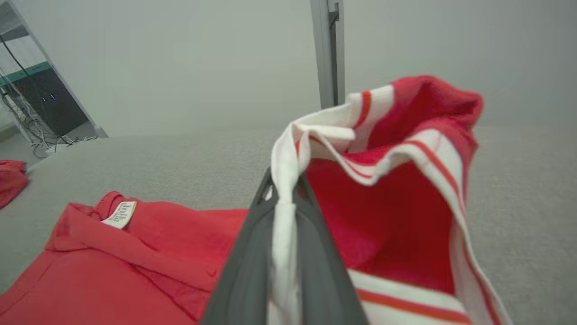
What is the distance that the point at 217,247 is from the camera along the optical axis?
0.585ft

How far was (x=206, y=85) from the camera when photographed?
0.66 m

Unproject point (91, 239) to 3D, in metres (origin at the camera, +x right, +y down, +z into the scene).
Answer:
(-0.177, 0.072, 0.193)

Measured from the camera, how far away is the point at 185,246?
18.5cm

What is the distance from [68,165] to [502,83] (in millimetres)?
916

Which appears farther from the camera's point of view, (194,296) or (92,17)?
(92,17)

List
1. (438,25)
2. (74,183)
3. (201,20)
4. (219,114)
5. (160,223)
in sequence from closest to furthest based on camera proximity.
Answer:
(160,223), (74,183), (438,25), (201,20), (219,114)

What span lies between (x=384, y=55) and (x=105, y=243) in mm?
580

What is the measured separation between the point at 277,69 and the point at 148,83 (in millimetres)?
454

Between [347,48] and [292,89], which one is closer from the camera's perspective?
[347,48]

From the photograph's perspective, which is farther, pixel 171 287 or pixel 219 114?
pixel 219 114

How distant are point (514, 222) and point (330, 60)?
1.583ft

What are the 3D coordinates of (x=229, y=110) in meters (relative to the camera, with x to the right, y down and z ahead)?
(-0.183, -0.155, 0.698)

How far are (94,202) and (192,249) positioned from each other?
203 mm

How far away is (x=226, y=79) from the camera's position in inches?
24.93

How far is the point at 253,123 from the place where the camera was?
2.303ft

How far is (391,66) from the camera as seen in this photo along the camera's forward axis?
1.658 feet

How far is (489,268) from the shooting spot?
0.14 meters

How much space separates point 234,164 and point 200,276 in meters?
0.16

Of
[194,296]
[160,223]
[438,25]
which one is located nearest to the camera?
[194,296]

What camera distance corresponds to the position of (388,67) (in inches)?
20.05

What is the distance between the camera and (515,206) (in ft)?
0.56

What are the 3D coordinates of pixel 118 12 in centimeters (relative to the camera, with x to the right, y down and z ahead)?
(-47.0, -41.0, 59.1)
